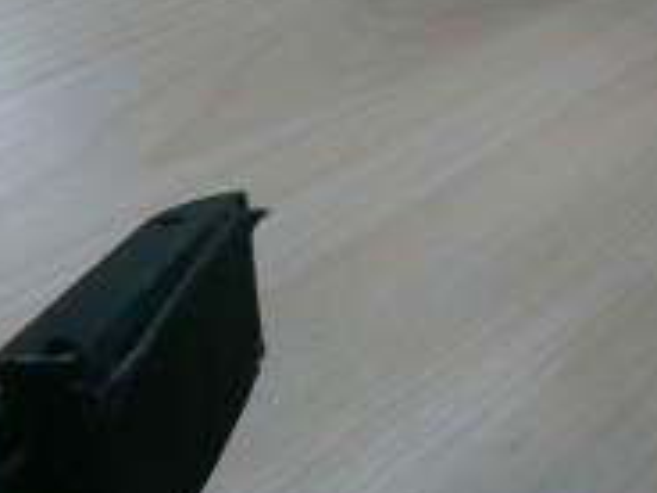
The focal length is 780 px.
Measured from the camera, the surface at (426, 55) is 228 mm away.
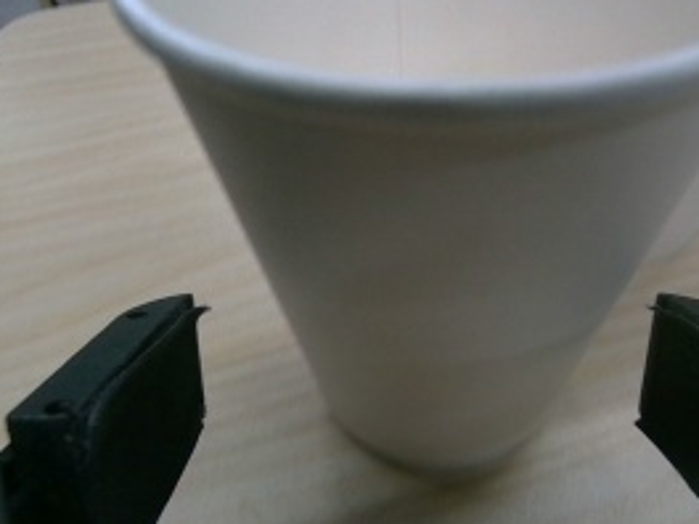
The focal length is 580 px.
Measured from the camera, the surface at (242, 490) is 135 mm away.
